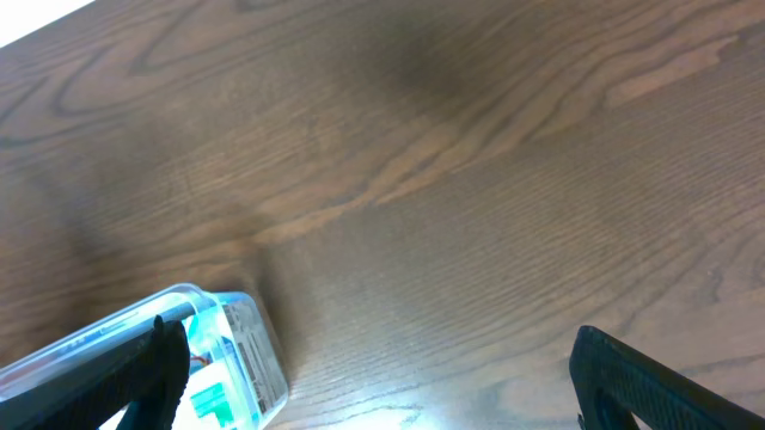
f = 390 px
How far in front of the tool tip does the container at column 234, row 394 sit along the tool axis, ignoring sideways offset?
13.5 centimetres.

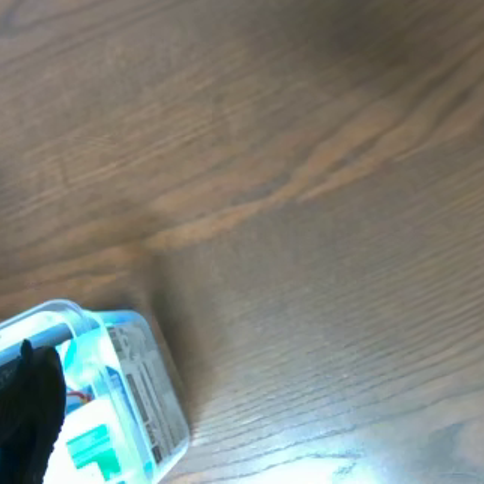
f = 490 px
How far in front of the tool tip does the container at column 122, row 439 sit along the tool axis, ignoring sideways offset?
13.6 centimetres.

